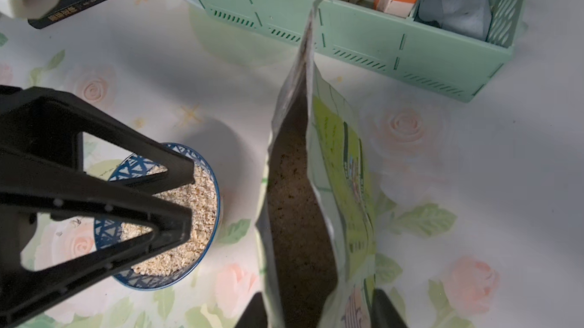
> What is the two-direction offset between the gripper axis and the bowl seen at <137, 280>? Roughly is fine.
left 155 mm and down 132 mm
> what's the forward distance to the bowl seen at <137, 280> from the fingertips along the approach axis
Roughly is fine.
111 mm
